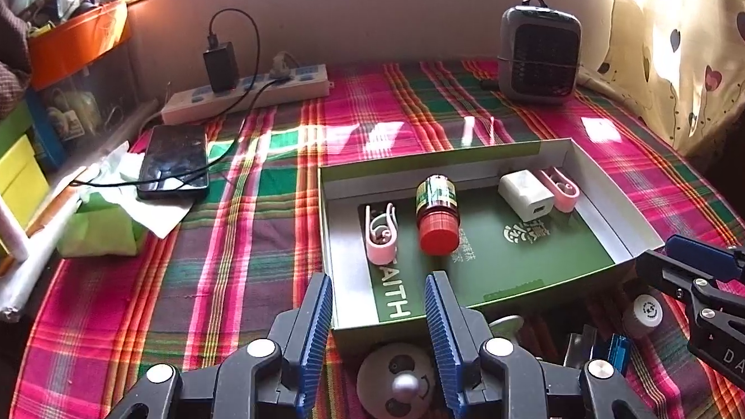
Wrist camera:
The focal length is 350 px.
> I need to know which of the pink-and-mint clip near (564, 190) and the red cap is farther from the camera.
pink-and-mint clip
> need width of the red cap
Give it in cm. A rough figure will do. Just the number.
3
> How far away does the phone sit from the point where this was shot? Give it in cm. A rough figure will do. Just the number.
32
